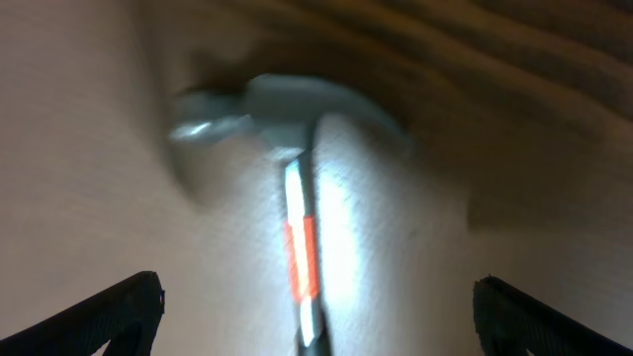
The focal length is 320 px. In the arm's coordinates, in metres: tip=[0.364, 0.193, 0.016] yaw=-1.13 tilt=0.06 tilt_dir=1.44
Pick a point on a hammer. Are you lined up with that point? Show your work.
Hammer: at (278, 109)
Where the gripper would land: (319, 240)
Error right in the image ≈ -0.014 m
Error up in the image ≈ 0.048 m
Image right, in the arm's axes = (cos(yaw), sin(yaw)) = (cos(-1.13), sin(-1.13)) = (0.427, -0.904)
Image up, in the arm's axes = (-sin(yaw), cos(yaw)) = (0.904, 0.427)
Move = error right · image right + error up · image up = -0.014 · (0.427, -0.904) + 0.048 · (0.904, 0.427) = (0.037, 0.033) m
Target = tip + move = (0.364, 0.193) + (0.037, 0.033) = (0.401, 0.226) m
Length of the move = √(0.037² + 0.033²) = 0.050 m
Lined up (within 0.02 m)? 0.050 ≥ 0.02, so no
